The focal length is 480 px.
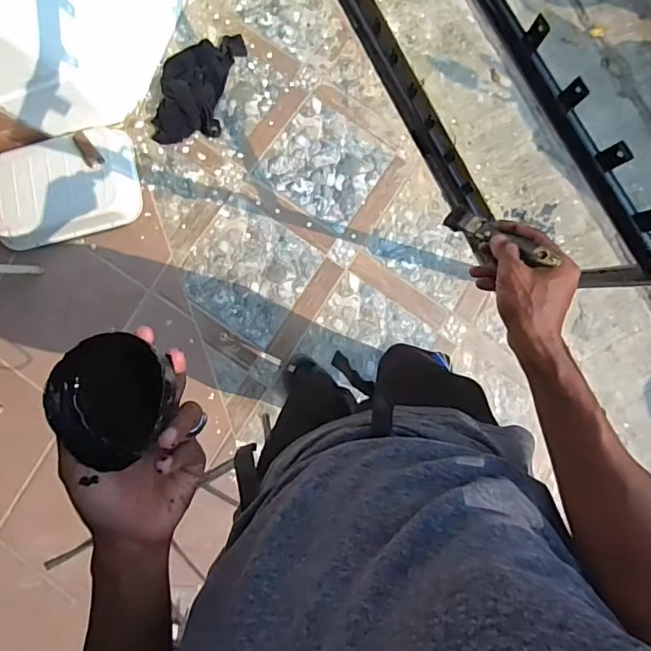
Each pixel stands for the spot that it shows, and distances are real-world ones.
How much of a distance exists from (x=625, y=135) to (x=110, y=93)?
4.980 feet

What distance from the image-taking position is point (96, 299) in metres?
1.312

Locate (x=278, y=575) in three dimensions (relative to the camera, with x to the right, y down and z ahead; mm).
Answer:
(-32, 155, 336)

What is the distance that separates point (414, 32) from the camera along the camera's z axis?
1.421 metres

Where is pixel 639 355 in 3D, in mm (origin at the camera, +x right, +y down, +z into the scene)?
(893, 67, 1483)

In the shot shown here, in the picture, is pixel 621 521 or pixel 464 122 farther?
pixel 464 122

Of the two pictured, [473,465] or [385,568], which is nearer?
[385,568]

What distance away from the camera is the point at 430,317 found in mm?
1392

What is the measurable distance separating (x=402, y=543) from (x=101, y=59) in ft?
3.968

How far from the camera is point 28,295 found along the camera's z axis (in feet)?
4.237

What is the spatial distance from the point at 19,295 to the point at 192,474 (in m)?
1.190

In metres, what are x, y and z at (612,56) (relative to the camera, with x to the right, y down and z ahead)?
(0.910, -0.866, 1.488)

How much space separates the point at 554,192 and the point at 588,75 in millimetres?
407

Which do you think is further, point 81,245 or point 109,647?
point 81,245

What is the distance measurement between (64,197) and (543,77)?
43.87 inches

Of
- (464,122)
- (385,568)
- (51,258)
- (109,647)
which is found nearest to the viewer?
(385,568)

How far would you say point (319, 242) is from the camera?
1.353m

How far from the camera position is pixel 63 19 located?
0.883 metres

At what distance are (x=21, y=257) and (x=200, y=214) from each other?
50.5cm

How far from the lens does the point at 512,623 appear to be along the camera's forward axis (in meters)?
0.246

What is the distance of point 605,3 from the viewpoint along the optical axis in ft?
4.867

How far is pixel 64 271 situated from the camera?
128.7cm

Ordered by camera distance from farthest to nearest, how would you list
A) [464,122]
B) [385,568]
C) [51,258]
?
[464,122], [51,258], [385,568]
